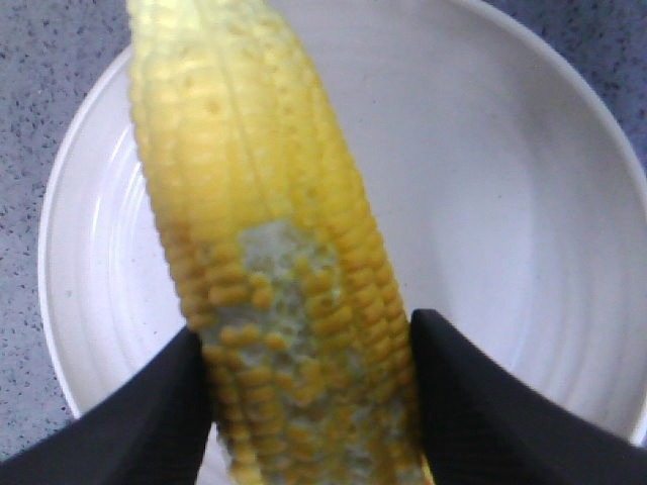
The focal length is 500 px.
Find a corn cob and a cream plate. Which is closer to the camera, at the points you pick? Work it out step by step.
Corn cob: pixel (286, 287), depth ≈ 9.3 cm
Cream plate: pixel (503, 177), depth ≈ 15.1 cm
Depths: 9.3 < 15.1
Answer: corn cob
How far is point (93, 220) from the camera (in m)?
0.182
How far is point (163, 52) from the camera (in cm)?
9.3
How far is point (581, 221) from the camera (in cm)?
14.2
